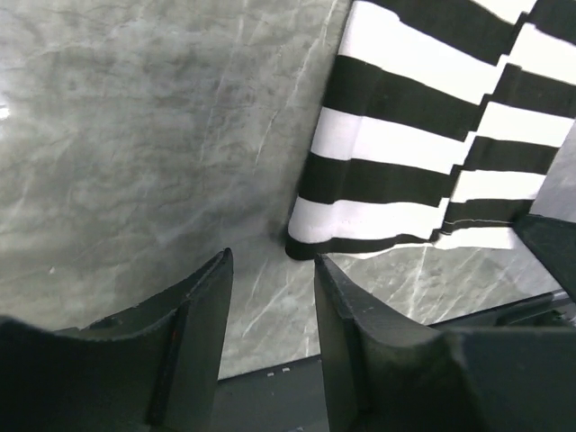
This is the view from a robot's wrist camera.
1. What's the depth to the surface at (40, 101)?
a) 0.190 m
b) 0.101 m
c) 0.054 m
b
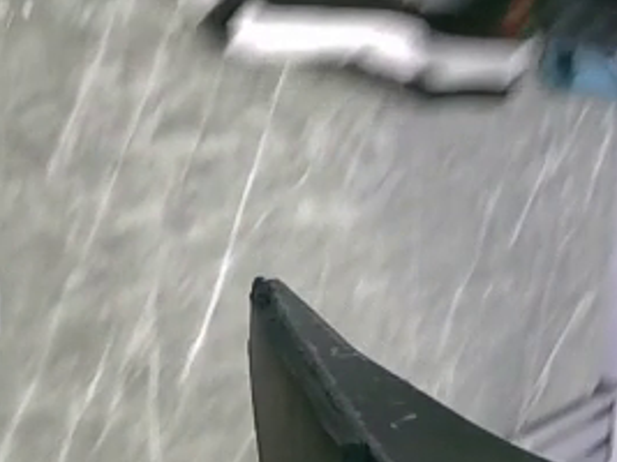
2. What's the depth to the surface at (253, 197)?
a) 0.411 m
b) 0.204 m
a
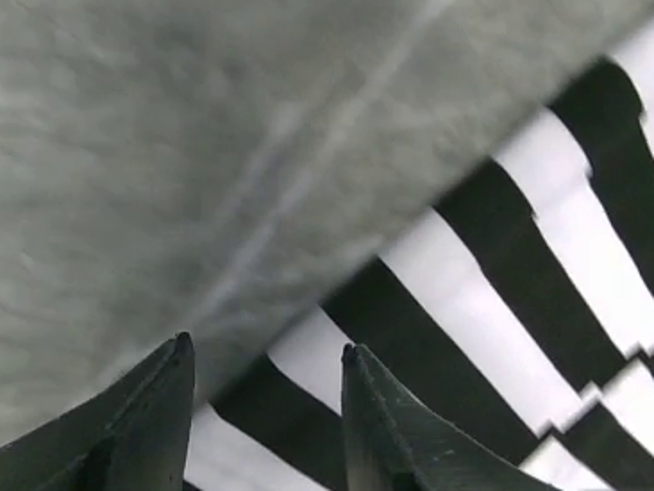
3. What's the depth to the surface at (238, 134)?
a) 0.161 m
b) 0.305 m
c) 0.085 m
a
